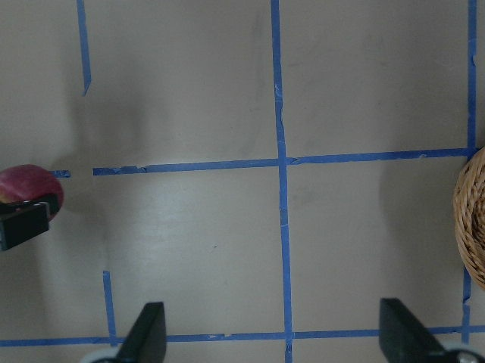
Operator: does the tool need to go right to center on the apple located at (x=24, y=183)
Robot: No
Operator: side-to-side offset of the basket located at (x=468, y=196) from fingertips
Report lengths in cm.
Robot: Right: 22.6 cm
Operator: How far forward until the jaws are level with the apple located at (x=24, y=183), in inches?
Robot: 8.7 in
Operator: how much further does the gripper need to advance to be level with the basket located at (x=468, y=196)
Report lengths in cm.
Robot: 21.7 cm
